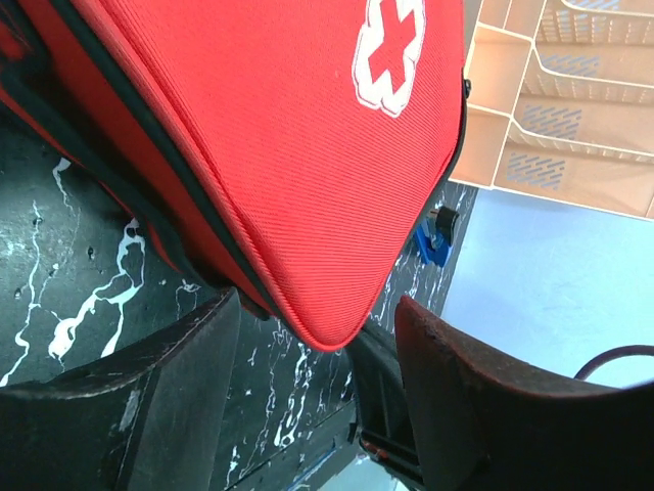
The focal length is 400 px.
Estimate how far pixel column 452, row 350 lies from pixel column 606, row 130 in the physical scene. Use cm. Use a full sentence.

Between pixel column 606, row 130 and pixel column 452, row 350, the distance is 69.2 cm.

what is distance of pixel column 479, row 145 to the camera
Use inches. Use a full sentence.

The estimated depth of pixel column 479, row 145 from the camera is 18.3 in.

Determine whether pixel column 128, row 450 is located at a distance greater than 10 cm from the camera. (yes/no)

No.

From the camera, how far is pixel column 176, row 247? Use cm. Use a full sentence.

From the lens, pixel column 176, row 247 is about 17.7 cm away.

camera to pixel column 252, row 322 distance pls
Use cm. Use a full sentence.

In camera coordinates, pixel column 252, row 322 has a depth of 31.6 cm.

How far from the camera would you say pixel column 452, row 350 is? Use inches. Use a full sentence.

The z-distance from the camera to pixel column 452, row 350 is 3.5 in.

